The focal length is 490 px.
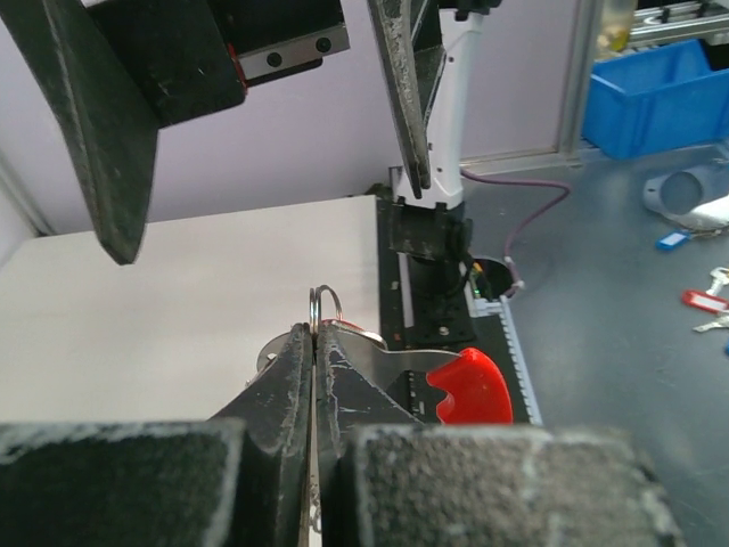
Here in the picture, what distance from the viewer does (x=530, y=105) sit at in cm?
81.9

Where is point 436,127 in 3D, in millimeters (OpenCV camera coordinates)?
(73, -152, 516)

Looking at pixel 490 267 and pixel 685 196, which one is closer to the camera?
pixel 490 267

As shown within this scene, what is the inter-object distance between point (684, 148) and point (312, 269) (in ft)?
2.035

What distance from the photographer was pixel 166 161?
0.865 m

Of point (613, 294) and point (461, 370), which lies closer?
point (461, 370)

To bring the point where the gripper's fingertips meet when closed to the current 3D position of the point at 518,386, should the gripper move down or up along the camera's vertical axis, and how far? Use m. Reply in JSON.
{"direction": "down", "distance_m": 0.104}

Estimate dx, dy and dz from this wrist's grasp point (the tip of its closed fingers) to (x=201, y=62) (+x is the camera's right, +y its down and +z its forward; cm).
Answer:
(-4.6, -9.7, 2.8)

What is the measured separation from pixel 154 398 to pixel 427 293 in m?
0.374

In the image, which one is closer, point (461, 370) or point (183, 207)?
point (461, 370)

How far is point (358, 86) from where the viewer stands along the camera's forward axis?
78.8 centimetres

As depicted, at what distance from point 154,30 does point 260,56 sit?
0.039 m

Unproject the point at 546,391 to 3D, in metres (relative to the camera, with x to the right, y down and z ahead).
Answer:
(0.191, 0.125, 0.538)

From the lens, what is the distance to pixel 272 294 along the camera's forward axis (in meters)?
0.710

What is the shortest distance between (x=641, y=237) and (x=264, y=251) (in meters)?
0.541

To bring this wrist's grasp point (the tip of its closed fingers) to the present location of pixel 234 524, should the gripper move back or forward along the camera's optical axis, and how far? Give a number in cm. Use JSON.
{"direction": "back", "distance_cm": 11.4}

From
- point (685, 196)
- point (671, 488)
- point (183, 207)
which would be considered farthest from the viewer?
point (183, 207)

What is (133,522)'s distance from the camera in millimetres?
29

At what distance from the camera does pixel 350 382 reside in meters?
0.097

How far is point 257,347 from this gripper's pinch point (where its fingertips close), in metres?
0.513

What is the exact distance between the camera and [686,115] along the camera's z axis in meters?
0.778

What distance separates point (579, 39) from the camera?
0.746m

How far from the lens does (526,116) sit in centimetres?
83.1

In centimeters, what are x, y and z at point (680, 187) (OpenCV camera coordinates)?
(45.5, -12.5, 74.9)

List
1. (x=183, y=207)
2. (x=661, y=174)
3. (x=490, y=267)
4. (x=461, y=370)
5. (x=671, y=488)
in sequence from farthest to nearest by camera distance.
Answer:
(x=183, y=207), (x=661, y=174), (x=490, y=267), (x=671, y=488), (x=461, y=370)

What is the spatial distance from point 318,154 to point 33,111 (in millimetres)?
504

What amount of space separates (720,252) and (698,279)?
62mm
